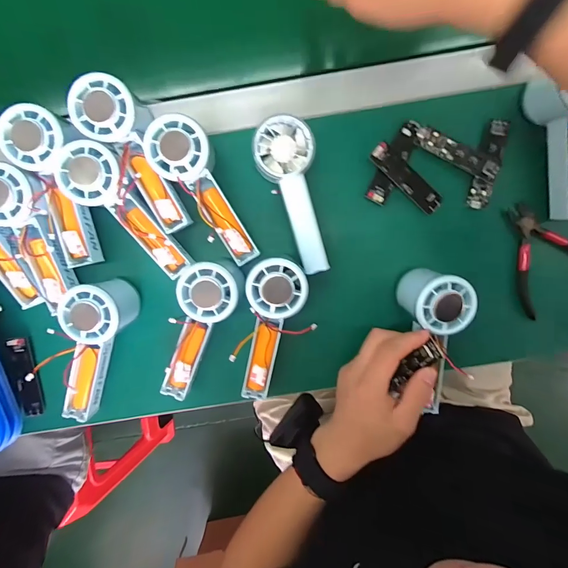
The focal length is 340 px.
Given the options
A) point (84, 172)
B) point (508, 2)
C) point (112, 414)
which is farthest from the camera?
point (112, 414)

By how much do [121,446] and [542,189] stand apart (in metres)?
1.462

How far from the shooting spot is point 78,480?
0.692 meters

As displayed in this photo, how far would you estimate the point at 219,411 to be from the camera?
1.261 metres

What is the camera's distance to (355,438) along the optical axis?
329mm

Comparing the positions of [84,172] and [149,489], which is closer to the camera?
[84,172]

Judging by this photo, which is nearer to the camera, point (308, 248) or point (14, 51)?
point (308, 248)

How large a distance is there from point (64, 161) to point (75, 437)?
0.604 metres

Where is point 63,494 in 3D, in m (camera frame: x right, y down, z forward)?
(-0.431, 0.412, 0.672)

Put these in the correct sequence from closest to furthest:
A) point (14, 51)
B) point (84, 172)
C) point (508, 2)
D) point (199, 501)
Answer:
point (508, 2), point (84, 172), point (14, 51), point (199, 501)

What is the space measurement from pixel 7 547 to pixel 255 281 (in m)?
0.657

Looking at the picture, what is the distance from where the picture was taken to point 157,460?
4.624 ft

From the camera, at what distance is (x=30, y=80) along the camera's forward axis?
0.625 m

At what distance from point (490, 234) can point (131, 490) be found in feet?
5.144

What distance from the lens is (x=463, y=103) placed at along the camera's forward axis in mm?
389

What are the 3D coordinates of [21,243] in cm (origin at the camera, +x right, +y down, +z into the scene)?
(-26.4, -4.0, 34.4)

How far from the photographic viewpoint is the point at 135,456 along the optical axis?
3.244 feet

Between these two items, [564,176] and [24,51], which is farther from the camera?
[24,51]

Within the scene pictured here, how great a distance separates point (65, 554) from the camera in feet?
4.309

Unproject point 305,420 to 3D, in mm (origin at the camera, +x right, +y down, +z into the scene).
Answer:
(24, 156, 392)

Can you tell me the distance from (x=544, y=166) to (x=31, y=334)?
0.587 m

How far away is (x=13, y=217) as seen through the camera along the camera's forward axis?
0.325 m

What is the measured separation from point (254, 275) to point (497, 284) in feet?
0.898
